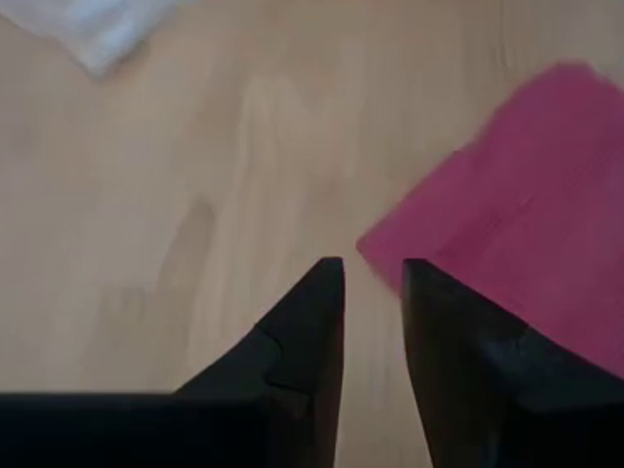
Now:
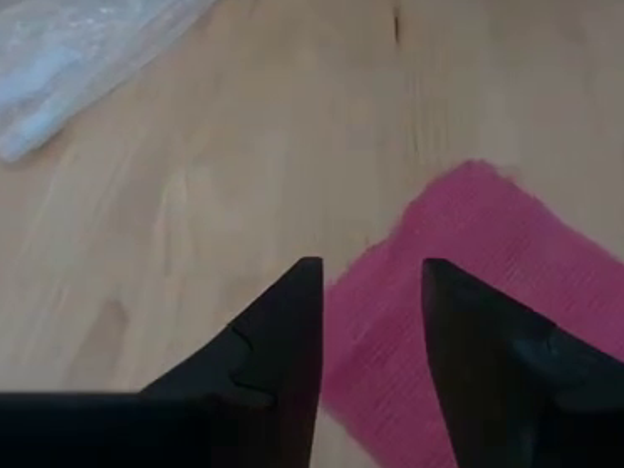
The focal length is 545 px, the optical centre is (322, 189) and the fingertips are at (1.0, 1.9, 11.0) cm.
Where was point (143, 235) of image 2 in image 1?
[226, 142]
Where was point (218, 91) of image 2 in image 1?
[293, 0]
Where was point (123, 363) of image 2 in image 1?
[212, 258]
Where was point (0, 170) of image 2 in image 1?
[88, 82]
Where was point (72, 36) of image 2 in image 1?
out of view
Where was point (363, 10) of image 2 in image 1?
out of view
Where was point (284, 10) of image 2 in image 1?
out of view
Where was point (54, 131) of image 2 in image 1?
[136, 41]
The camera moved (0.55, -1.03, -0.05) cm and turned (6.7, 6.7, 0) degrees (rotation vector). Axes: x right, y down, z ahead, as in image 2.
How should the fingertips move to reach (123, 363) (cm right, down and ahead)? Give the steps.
In image 1: (212, 258)
Lens distortion: small
Corrected for the turn = (212, 258) rotated by (-6.7, -6.7, 0) degrees = (140, 327)
Shift in y = 327 - 363 = -36 px
Pixels from centre = 327 - 189 = 138 px
Depth = (focal length * move down - pixels from centre * move ahead) / shift = (545 * (-1.03) - 138 * (-0.05)) / (-36) = (-561.35 - (-6.9)) / (-36) = -554.45 / (-36) = 15.4 cm
Right of the camera = (x - centre x) * depth / focal length = (123 - 322) * 15.4 / 545 = -5.6 cm
Down from the camera = (y - centre y) * depth / focal length = (363 - 189) * 15.4 / 545 = 4.9 cm
From the fingertips = (right, down, depth) - fingertips = (-5.6, 4.9, 15.4) - (1.0, 1.9, 11.0) = (-6.6, 3.0, 4.4) cm
If I closed now, would that point be between the fingertips? no
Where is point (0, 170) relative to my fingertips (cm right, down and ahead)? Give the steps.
In image 1: (88, 82)
Lens distortion: small
Corrected for the turn = (88, 82) rotated by (-6.7, -6.7, 0) degrees = (13, 143)
Shift in y = 143 - 170 = -27 px
Pixels from centre = 143 - 189 = -46 px
Depth = (focal length * move down - pixels from centre * move ahead) / shift = (545 * (-1.03) - (-46) * (-0.05)) / (-27) = (-561.35 - 2.3) / (-27) = -563.65 / (-27) = 20.9 cm
Right of the camera = (x - centre x) * depth / focal length = (0 - 322) * 20.9 / 545 = -12.3 cm
Down from the camera = (y - centre y) * depth / focal length = (170 - 189) * 20.9 / 545 = -0.7 cm
From the fingertips = (right, down, depth) - fingertips = (-12.3, -0.7, 20.9) - (1.0, 1.9, 11.0) = (-13.3, -2.6, 9.9) cm
If I closed now, would that point be between the fingertips? no
